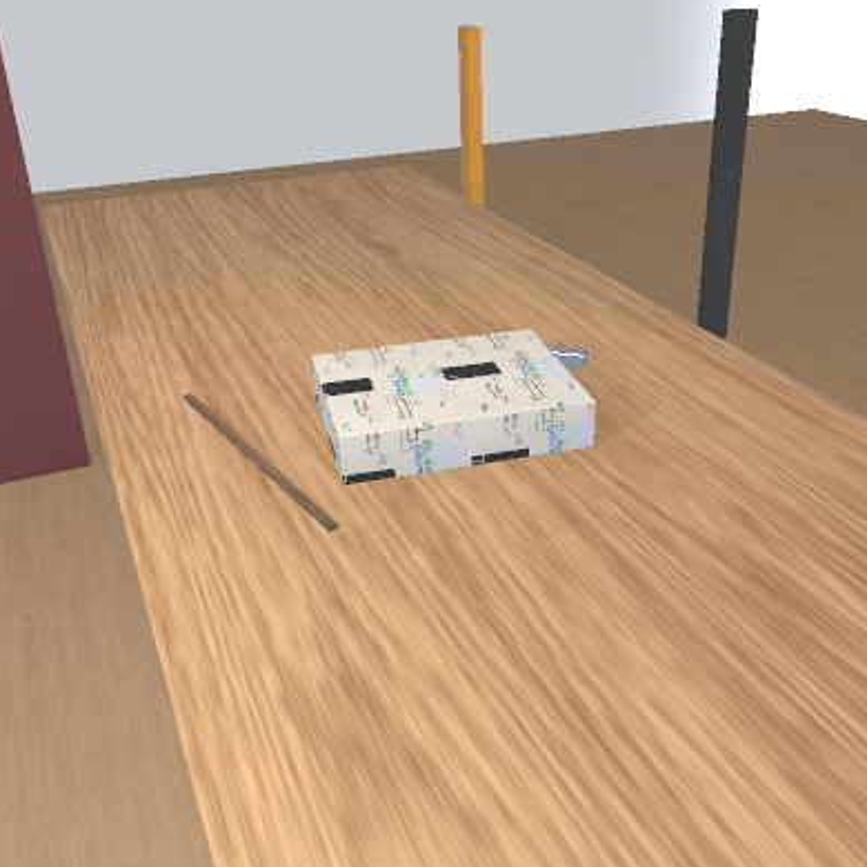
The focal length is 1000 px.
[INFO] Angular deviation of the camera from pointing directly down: 63 deg
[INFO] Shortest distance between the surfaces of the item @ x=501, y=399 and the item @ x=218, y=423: 0.034 meters
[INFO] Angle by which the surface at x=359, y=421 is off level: 1 deg
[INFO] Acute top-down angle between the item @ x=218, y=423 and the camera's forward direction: 32 deg
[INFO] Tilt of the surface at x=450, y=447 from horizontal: 90 deg
